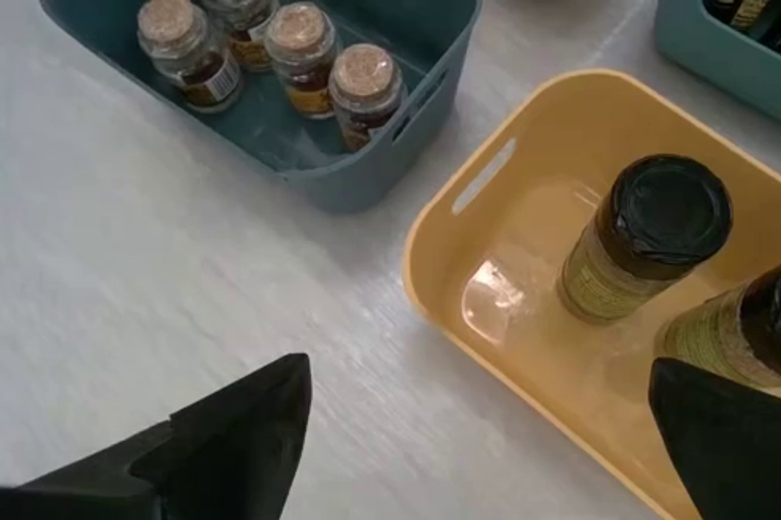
The span of the dark-topped jar at column 659, row 227 from edge to edge is 0.041 metres.
Between the yellow bin at column 497, row 229 and the dark-topped jar at column 659, row 227, the greater distance from the camera belongs to the yellow bin.
The distance of the yellow bin at column 497, row 229 from the dark-topped jar at column 659, row 227 is about 0.114 metres.
